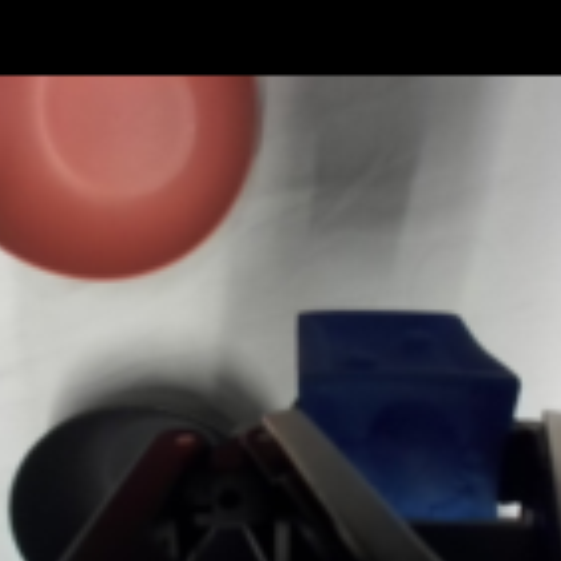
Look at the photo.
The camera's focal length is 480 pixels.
Relative to the camera, the blue cube at [403, 403] sits at a depth of one hundred sixteen millimetres.
Relative to the camera, the pink bowl at [85, 169] sits at a depth of three hundred five millimetres.
The black bowl at [89, 487] appears at a camera distance of three hundred forty-three millimetres.
In camera coordinates, the spot at [93, 395] has a depth of three hundred forty millimetres.
Checking the spot at [236, 511] against the spot at [344, 328], the farther from the camera turns out to be the spot at [344, 328].
In camera coordinates, the spot at [169, 451] has a depth of one hundred one millimetres.
